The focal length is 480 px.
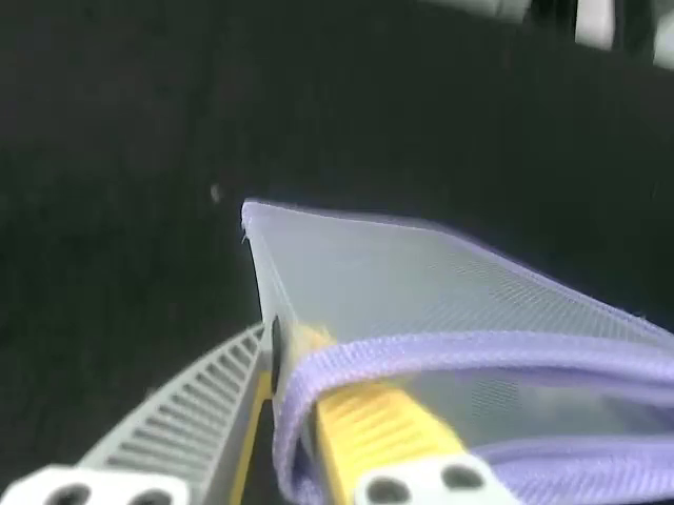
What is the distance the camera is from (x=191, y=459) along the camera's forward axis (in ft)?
0.268

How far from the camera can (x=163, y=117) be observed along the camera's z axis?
30.2 centimetres

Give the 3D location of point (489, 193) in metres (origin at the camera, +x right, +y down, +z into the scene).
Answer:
(0.108, -0.035, 0.315)

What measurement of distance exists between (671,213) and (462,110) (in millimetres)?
159

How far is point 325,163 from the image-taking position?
0.306m

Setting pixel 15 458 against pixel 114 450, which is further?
pixel 15 458

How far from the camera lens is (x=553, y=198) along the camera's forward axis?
1.048 ft

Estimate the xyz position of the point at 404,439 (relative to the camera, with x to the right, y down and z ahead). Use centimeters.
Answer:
(1.4, 3.4, 8.5)

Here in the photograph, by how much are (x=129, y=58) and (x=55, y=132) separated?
0.065 m

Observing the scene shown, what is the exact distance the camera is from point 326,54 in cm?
31.9

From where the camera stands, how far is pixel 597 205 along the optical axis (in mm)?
322

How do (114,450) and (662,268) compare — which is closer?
(114,450)

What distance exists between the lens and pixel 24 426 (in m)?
0.265

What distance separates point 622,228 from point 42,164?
37.4 cm

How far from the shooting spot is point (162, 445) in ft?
0.274

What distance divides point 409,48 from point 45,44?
0.234m

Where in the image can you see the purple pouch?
(421, 285)
